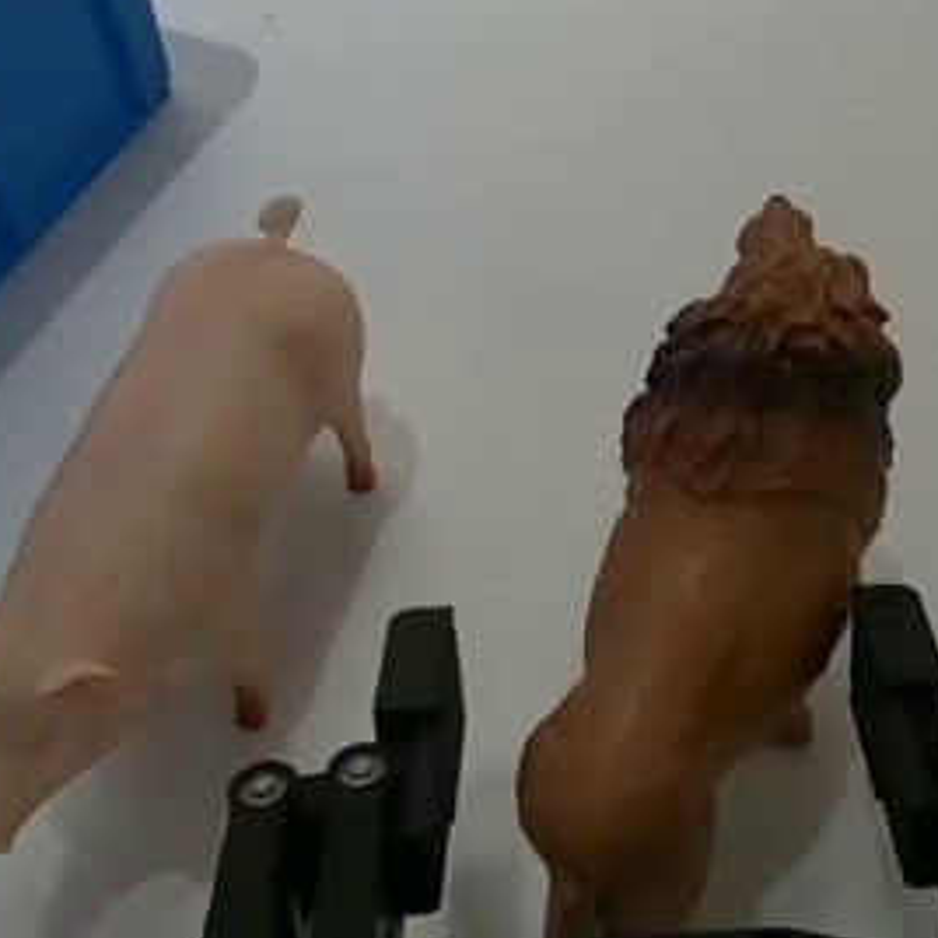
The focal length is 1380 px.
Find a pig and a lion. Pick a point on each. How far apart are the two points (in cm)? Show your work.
Pig: pixel (169, 519), depth ≈ 17.3 cm
Lion: pixel (712, 572), depth ≈ 16.0 cm
Difference across the image ≈ 6.7 cm
Depth difference = 17.3 − 16.0 = 1.3 cm
Straight-line distance = √(difference across the image² + depth difference²) = √(6.7² + 1.3²) = 6.8 cm
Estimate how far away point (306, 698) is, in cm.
20.5
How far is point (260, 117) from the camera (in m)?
0.31
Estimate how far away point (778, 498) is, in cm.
16.4
